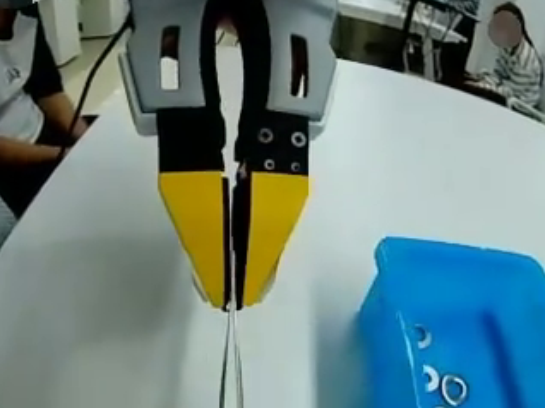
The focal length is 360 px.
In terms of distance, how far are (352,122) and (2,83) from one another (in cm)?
65.3

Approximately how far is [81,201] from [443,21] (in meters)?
2.161

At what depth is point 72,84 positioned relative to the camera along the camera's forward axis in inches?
90.33

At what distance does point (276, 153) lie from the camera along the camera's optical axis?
12.4cm

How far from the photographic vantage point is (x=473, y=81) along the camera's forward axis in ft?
5.994

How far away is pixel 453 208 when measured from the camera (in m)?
0.308

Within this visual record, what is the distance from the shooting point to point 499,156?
0.434 m

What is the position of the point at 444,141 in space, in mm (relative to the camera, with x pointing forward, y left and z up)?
(424, -220, 86)

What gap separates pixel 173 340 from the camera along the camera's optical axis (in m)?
0.172

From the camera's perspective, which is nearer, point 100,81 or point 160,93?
point 160,93

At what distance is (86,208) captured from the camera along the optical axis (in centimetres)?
24.1

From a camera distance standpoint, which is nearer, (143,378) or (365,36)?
(143,378)

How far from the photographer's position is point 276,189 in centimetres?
12.2

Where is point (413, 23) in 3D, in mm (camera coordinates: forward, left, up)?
(1737, -796, 1027)

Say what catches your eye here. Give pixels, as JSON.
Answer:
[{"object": "tweezers", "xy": [232, 371]}]

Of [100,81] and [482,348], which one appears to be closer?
[482,348]

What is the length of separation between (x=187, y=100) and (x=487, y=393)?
0.216 meters

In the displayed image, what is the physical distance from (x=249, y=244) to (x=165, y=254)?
0.381 ft
